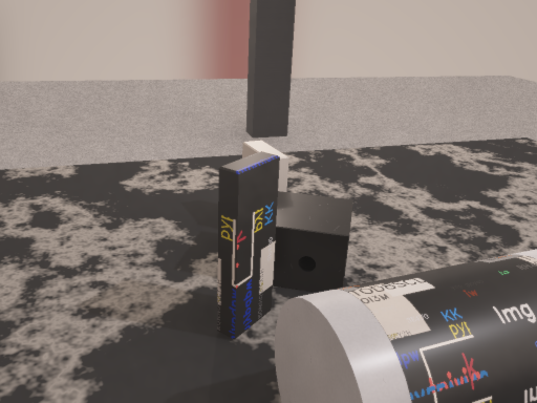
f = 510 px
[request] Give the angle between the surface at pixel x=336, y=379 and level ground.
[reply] 90 deg.
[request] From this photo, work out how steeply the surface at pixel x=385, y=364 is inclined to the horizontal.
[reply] 38 deg.
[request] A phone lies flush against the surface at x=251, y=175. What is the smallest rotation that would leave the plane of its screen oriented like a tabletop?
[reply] 89 deg.
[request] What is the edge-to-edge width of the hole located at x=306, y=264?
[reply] 0.4 inches.
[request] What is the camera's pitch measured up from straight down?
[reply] 67 deg.
